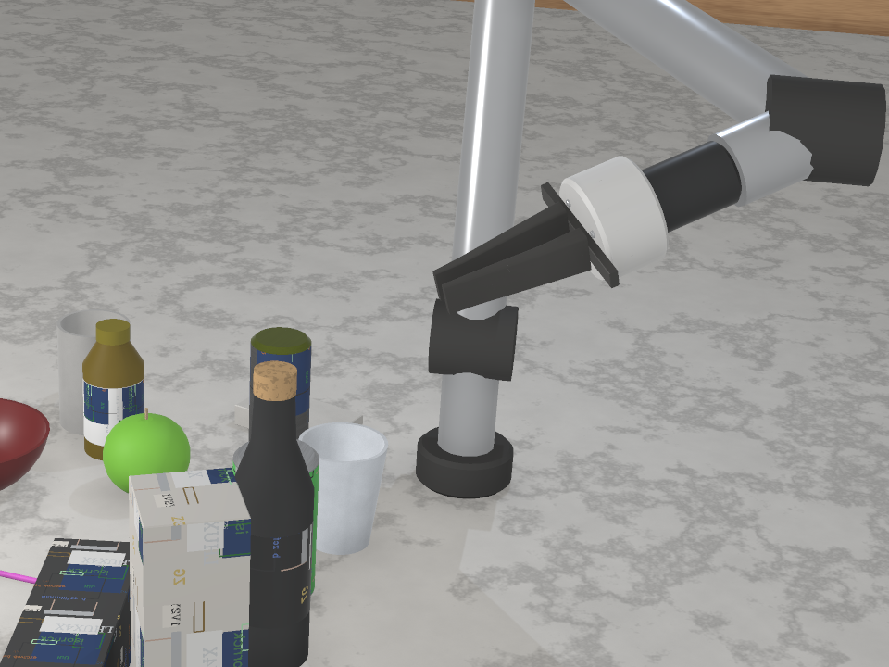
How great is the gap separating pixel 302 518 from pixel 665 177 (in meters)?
0.353

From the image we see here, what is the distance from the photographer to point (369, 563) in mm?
1356

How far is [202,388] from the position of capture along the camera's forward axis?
164.4cm

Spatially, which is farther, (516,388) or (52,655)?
(516,388)

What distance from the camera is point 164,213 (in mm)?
2119

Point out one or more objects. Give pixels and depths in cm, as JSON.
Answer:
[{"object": "bottle", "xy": [277, 522], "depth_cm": 115.4}]

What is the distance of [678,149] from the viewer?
254.2 cm

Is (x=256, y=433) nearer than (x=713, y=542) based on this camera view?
Yes

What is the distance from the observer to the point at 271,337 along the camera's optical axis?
143.5 centimetres

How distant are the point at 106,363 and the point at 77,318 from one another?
10.8 cm

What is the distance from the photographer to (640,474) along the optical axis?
5.029ft

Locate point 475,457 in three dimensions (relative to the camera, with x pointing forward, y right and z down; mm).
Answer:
(1468, 28, 110)

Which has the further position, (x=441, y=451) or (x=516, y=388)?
(x=516, y=388)

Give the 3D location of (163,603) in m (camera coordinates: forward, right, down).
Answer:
(1.058, -0.180, 0.173)

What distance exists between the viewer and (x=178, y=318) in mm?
1805

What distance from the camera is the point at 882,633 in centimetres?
130.8

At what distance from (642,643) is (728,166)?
41.2 centimetres

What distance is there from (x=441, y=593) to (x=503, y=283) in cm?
37.6
